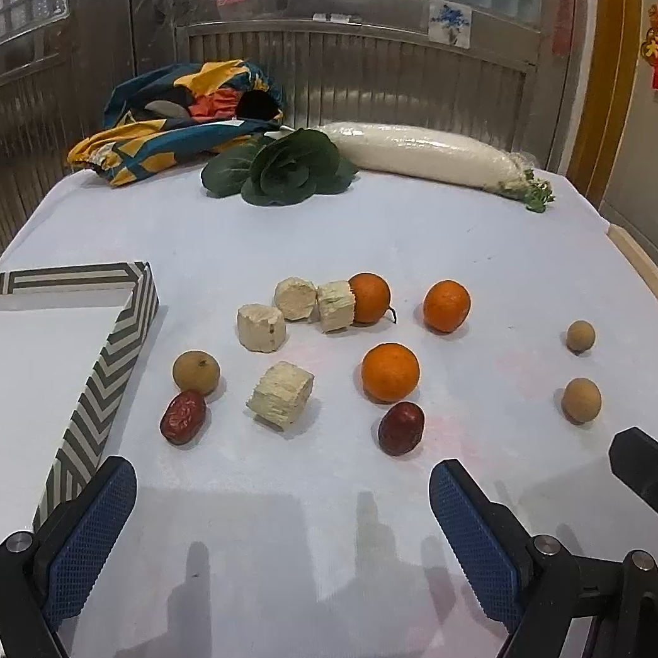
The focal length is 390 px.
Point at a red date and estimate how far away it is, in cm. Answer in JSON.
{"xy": [184, 416], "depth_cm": 18.5}
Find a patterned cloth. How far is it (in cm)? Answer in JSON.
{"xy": [194, 123], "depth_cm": 44.1}
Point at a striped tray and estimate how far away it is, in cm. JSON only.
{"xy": [83, 441], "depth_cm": 16.1}
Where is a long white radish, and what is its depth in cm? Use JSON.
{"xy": [390, 148], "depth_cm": 41.8}
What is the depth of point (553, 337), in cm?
24.5
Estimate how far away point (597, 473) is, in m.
0.167
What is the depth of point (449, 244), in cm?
32.8
